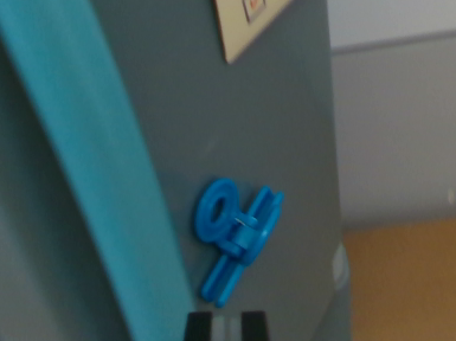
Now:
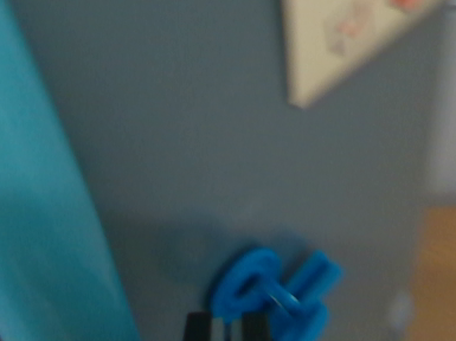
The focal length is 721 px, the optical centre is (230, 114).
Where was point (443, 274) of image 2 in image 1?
[413, 283]
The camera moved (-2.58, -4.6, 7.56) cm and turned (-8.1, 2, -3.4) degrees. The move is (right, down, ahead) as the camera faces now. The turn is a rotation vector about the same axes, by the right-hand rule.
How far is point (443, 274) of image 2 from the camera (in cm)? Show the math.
Same point in image 1: (413, 283)
Lens distortion: small
With the camera's turn undone = (413, 283) rotated by (8.1, -2, 3.4) degrees = (375, 187)
Disparity in y = 187 - 274 = -87 px
Pixels from centre = 187 - 114 = 73 px
Depth = (focal length * move down - pixels from centre * move ahead) / disparity = (721 * (-4.6) - 73 * 7.56) / (-87) = (-3316.6 - 551.88) / (-87) = -3868.48 / (-87) = 44.5 cm
